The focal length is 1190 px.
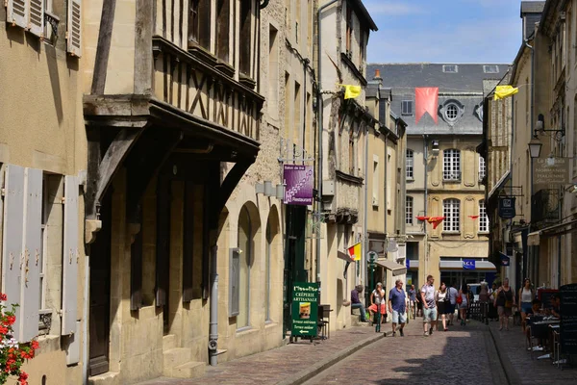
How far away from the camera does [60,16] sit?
12.6 metres

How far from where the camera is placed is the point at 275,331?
2488 centimetres

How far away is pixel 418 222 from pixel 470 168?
5.07m

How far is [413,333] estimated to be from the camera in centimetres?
3553

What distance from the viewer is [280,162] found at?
25031 millimetres

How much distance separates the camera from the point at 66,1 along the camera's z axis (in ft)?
41.9

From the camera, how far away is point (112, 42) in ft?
44.5

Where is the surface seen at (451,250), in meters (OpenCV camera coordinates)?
(10.68, 3.81, 77.88)

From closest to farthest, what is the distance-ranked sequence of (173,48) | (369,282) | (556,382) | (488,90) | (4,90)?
(4,90)
(173,48)
(556,382)
(369,282)
(488,90)

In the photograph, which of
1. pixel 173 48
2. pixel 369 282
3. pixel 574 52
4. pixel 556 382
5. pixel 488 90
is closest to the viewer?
pixel 173 48

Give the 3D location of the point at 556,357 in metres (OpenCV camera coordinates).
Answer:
(4.78, 2.95, 21.22)

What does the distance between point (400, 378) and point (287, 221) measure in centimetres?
843

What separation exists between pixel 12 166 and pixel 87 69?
8.57ft

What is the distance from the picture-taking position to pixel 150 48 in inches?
538

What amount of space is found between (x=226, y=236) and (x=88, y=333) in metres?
6.63

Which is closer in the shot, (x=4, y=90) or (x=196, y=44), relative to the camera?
(x=4, y=90)

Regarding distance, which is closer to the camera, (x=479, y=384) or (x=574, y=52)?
(x=479, y=384)

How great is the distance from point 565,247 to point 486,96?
33569 millimetres

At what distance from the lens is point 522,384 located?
57.3ft

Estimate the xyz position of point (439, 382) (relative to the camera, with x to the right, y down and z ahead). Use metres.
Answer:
(2.32, 2.92, 18.30)

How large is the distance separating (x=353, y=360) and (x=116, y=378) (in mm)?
9208

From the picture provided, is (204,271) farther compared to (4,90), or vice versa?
(204,271)

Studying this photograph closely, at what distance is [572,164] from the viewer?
2969 cm
